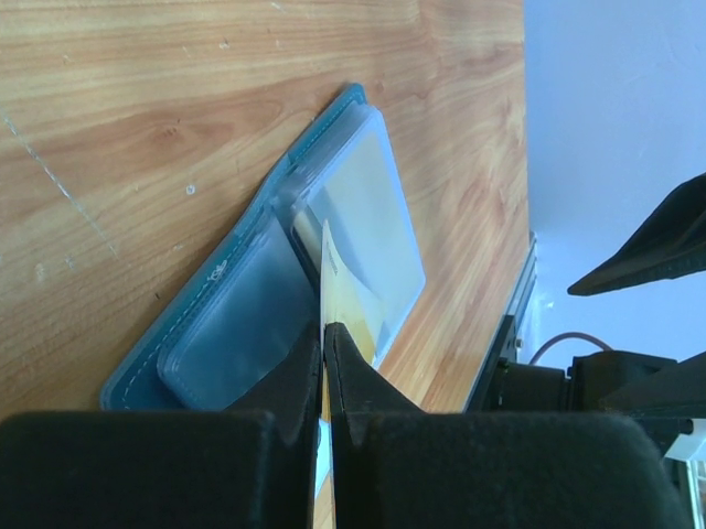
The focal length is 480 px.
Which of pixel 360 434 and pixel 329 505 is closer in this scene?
pixel 360 434

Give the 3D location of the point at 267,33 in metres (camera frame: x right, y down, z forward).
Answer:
(-0.028, -0.076, 0.156)

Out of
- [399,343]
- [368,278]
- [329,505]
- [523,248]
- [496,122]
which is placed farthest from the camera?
[523,248]

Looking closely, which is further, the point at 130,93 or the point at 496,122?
the point at 496,122

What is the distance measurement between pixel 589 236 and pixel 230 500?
744mm

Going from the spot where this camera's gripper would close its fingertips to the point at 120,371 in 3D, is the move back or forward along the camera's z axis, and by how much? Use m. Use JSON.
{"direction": "back", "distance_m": 0.039}

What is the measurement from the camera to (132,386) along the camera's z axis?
0.11 meters

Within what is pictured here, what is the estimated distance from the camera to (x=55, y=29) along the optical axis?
96 millimetres

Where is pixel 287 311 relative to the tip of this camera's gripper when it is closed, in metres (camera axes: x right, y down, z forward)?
(-0.013, -0.005, 0.005)

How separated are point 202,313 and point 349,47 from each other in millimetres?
138

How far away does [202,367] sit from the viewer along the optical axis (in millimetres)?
122

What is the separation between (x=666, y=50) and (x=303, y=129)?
1.881ft

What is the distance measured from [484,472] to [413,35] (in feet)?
0.90

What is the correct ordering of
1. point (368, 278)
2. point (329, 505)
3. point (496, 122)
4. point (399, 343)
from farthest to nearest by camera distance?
point (496, 122)
point (399, 343)
point (368, 278)
point (329, 505)

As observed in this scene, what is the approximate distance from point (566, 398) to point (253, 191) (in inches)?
15.05

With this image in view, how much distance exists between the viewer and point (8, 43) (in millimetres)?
88

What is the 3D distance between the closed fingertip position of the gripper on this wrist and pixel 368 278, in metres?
0.05

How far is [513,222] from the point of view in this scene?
553 millimetres

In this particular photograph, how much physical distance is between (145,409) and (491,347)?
42.0 cm

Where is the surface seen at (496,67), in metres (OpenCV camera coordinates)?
(0.133, -0.183, 0.450)

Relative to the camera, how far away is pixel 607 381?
1.325ft

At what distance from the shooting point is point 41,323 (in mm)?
96

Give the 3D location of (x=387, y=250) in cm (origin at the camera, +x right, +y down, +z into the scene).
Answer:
(1.4, -0.6, 20.2)

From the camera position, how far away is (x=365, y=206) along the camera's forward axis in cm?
18.3

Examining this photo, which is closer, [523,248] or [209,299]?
[209,299]

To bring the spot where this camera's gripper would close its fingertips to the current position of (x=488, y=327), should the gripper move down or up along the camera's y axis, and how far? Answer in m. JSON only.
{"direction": "down", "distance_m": 0.041}

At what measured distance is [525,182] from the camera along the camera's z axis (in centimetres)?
61.2
